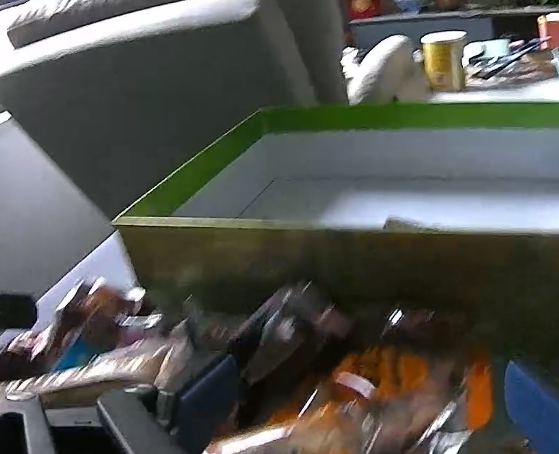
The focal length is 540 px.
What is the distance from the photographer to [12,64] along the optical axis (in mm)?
805

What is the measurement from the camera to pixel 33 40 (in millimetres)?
832

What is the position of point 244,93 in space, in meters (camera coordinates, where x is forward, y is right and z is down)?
(0.733, -0.052, -0.185)

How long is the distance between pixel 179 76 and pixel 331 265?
21.60 inches

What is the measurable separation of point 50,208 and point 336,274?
51.22 inches

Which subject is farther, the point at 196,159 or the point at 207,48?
the point at 207,48

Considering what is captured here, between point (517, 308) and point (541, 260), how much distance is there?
0.029 meters

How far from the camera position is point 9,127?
4.023 feet

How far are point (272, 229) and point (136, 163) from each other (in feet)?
2.404

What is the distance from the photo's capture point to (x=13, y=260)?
1259mm

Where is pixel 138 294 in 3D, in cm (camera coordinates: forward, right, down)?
(34.2, -9.3, 4.3)

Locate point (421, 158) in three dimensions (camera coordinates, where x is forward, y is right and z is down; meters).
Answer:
(0.432, 0.117, -0.057)

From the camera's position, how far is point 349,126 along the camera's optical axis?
0.446 meters

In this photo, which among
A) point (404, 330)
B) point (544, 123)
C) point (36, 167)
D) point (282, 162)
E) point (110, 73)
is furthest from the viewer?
point (36, 167)

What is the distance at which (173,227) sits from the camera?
294mm

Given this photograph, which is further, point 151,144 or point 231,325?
point 151,144

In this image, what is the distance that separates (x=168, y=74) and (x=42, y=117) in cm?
31.0

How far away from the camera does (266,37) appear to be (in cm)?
64.8

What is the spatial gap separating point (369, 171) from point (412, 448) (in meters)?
0.317

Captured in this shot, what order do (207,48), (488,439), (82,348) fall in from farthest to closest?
(207,48) > (82,348) > (488,439)

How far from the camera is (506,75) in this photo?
3.433 feet

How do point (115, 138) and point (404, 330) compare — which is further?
point (115, 138)

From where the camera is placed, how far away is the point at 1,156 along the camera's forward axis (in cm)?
121.0
